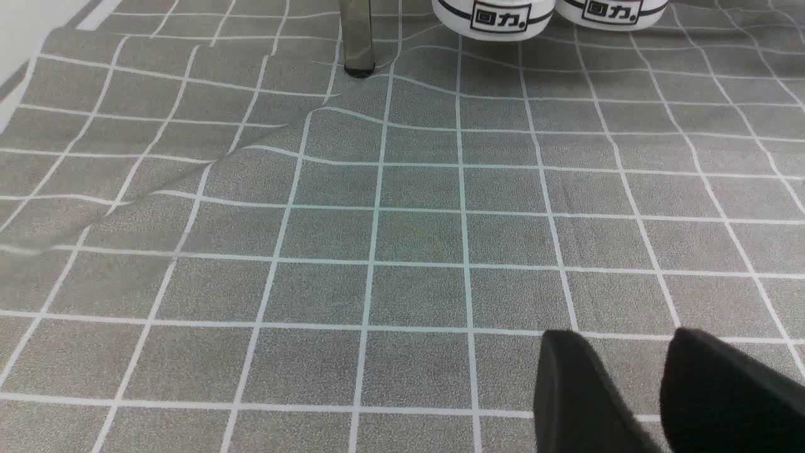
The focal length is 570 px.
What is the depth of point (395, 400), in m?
0.240
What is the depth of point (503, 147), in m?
0.362
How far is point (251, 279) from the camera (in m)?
0.286
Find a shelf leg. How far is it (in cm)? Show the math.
Location: (358, 38)
Edges: (341, 39), (372, 38)
Apparent size = √((372 − 341)² + (39 − 38)²) = 31 px
True size ≈ 2.3 cm
Distance = focal length × true size / apparent size = 570 × 2.3 / 31 = 42.3 cm
